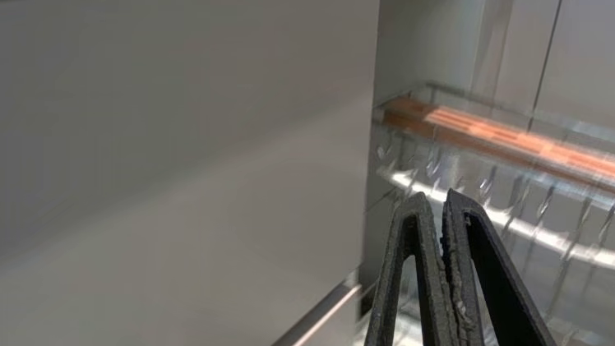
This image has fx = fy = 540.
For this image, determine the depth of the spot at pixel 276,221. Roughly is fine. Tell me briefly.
Roughly 434 mm from the viewpoint.
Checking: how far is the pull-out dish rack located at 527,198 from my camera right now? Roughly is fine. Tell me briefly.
Approximately 594 mm.
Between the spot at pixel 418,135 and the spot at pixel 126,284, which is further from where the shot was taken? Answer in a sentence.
That's the spot at pixel 418,135.
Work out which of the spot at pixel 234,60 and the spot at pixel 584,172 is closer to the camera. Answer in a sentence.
It's the spot at pixel 234,60.
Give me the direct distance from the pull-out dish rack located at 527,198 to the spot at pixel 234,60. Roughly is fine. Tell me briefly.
Best guess: 402 mm.
